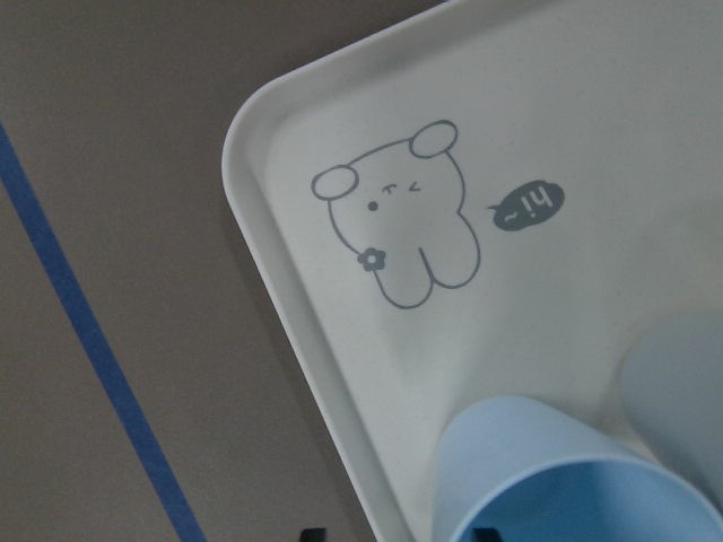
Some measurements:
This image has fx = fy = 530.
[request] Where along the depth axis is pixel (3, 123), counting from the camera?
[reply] The camera depth at pixel (3, 123) is 0.207 metres.
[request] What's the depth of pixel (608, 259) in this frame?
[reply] Seen from the camera, pixel (608, 259) lies at a depth of 0.202 metres.
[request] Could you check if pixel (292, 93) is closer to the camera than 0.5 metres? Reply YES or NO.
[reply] YES
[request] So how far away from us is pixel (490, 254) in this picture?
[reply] The camera's distance to pixel (490, 254) comes out to 0.204 metres.
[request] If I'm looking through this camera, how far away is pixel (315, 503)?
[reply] The camera sees pixel (315, 503) at a depth of 0.216 metres.
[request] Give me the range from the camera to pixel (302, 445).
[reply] The z-distance from the camera to pixel (302, 445) is 0.215 metres.
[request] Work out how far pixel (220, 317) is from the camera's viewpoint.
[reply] Pixel (220, 317) appears at a camera distance of 0.211 metres.
